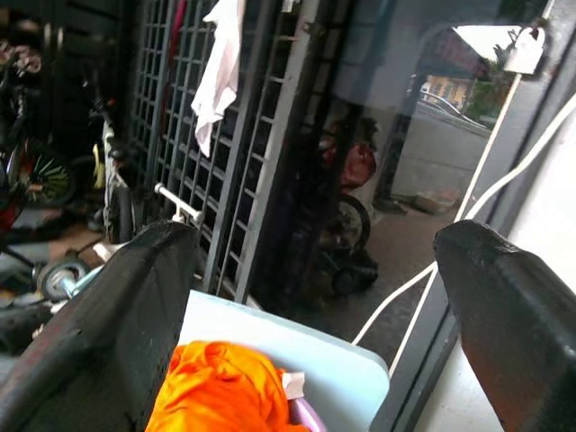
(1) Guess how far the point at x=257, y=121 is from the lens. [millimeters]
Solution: 1207
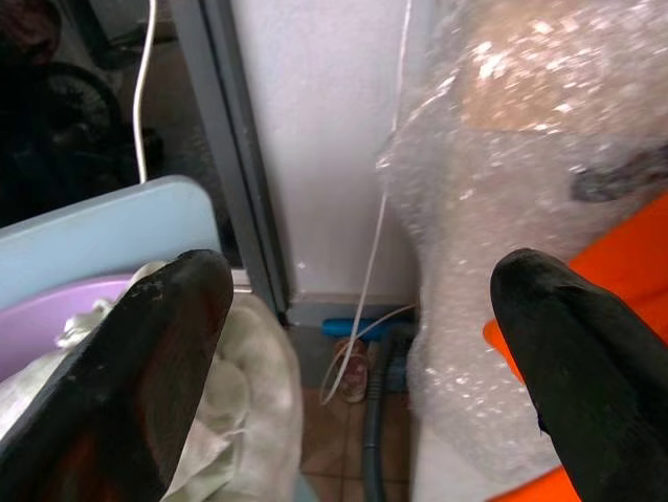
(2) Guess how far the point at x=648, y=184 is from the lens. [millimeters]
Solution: 197
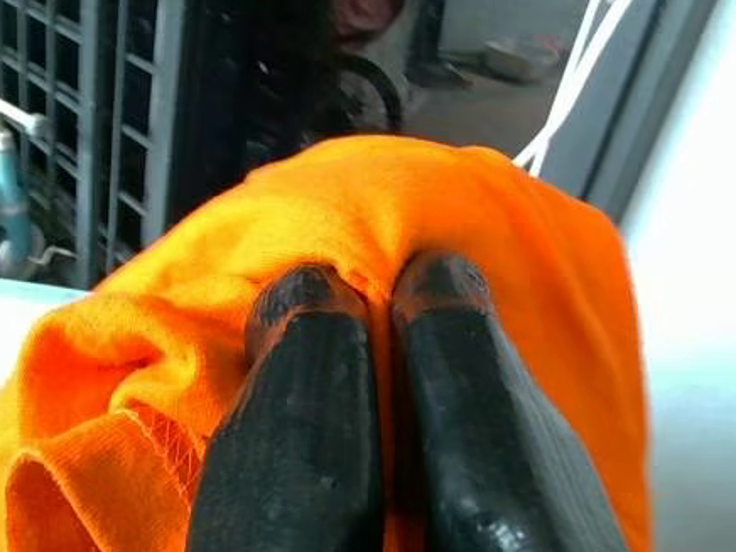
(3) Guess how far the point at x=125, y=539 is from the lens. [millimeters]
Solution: 79
